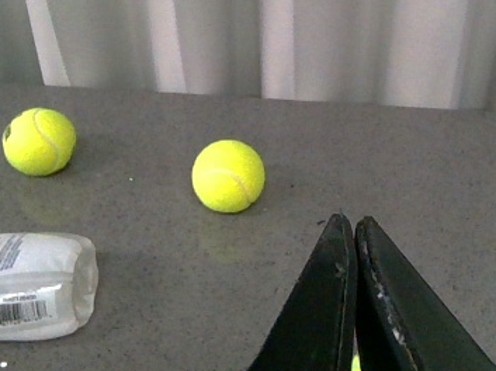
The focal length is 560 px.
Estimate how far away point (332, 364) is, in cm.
6.5
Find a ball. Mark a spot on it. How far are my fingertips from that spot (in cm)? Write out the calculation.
Where the fingertips would meet: at (338, 230), depth: about 10.0 cm
Ball: at (229, 172), depth: about 50.5 cm
Ahead = object depth - fingertip depth = 50.5 - 10.0 = 40.5 cm
Right of the fingertips: about -6.6 cm
Down from the fingertips: about 3.8 cm
Straight-line distance = sqrt(ahead^2 + right^2 + down^2) = sqrt(40.5^2 + (-6.6)^2 + 3.8^2) = 41.2 cm
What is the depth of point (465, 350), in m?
0.067
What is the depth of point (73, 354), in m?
0.398
